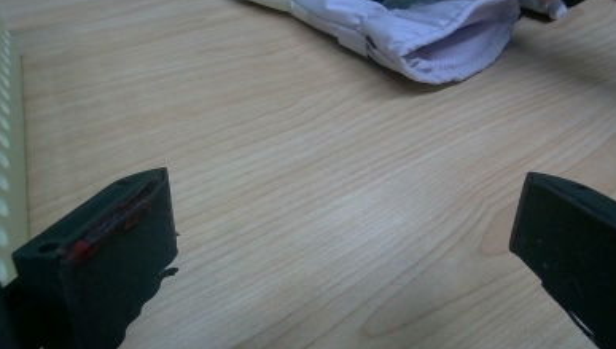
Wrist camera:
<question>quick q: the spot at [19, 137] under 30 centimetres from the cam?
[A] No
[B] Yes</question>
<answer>B</answer>
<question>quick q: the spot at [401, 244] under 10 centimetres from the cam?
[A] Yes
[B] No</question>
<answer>B</answer>
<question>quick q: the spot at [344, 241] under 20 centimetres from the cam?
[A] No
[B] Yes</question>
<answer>B</answer>
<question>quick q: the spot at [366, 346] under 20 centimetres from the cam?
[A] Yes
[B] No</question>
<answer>A</answer>
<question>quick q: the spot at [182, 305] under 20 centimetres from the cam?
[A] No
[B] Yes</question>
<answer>B</answer>
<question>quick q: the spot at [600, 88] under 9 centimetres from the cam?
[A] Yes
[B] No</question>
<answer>B</answer>
